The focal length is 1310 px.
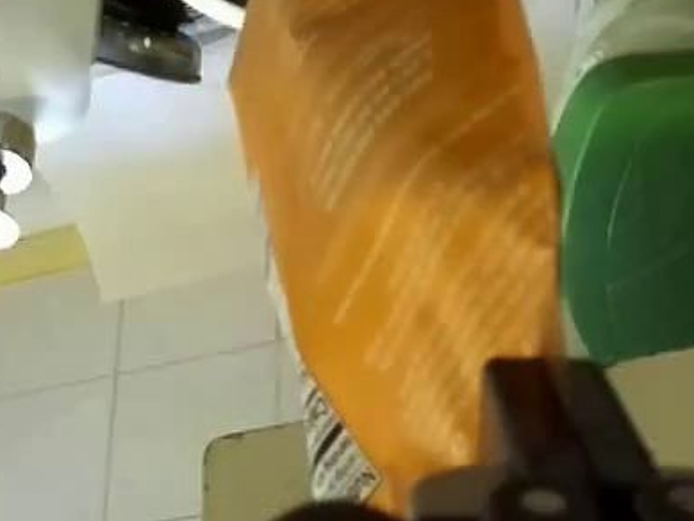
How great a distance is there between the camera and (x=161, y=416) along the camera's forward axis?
76.5 cm

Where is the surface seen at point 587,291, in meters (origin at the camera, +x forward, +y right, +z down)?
(0.528, 0.096, 0.013)

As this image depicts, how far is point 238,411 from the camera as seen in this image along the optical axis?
2.453 feet

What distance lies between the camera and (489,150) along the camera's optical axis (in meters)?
0.177

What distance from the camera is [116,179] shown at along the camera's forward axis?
0.702 metres

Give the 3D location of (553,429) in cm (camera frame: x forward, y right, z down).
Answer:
(14.6, 2.3, 1.9)

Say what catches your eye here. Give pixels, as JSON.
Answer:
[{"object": "packet", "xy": [396, 148]}]

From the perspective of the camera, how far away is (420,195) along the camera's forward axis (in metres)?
0.179

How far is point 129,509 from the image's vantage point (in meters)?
0.738

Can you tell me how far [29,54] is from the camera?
55.3 cm

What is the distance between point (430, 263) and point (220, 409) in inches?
23.07

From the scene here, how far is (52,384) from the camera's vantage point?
80.9cm
